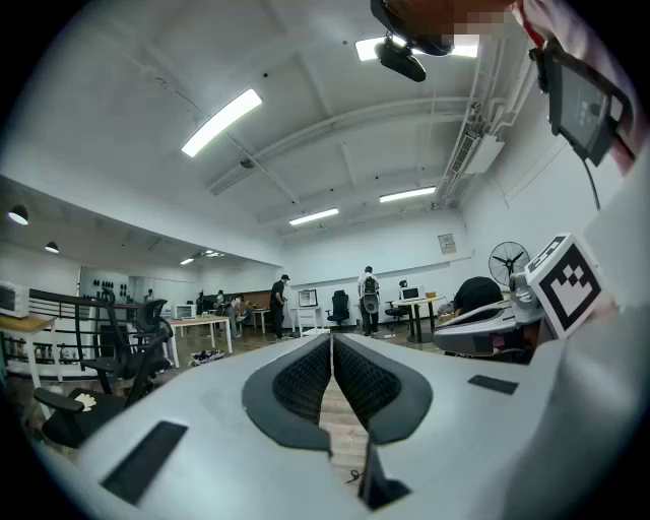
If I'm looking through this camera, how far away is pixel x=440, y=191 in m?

3.18

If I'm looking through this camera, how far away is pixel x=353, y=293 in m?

4.37

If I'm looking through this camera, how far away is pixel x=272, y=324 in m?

3.65

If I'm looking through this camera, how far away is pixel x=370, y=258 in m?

4.27

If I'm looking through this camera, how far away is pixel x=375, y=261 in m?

4.22

